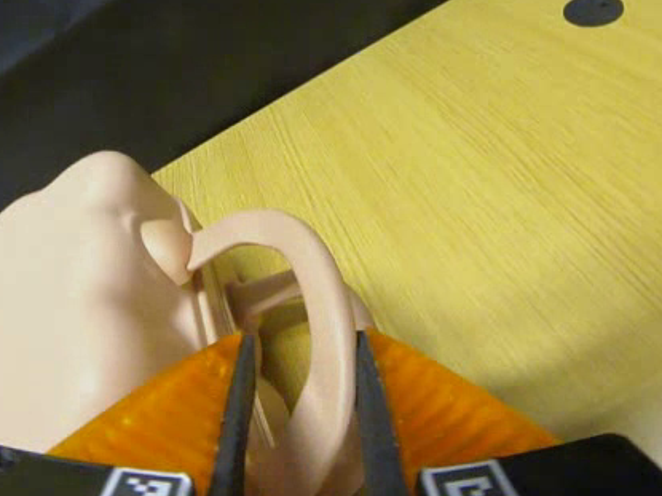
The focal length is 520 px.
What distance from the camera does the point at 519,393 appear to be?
0.22m

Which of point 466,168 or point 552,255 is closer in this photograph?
point 552,255

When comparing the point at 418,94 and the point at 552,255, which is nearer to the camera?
the point at 552,255

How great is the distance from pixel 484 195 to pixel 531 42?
0.17m

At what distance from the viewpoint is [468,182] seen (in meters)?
0.30

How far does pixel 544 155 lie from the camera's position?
0.29 metres

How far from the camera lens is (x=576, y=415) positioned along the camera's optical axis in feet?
0.67

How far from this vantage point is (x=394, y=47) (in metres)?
0.42

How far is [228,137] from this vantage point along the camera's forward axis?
439 mm

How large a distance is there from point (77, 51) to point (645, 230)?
1.393ft

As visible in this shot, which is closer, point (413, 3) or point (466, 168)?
point (466, 168)

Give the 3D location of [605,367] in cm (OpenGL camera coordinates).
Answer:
(12.6, -7.2, -20.9)

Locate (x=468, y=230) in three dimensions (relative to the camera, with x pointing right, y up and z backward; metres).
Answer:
(0.079, 0.009, -0.285)

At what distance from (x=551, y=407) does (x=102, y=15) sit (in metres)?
0.42

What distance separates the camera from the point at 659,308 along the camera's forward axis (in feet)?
0.69

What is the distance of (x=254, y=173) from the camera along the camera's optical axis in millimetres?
394

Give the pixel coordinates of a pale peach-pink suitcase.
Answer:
(39,342)

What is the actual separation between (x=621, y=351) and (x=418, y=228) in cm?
14.5
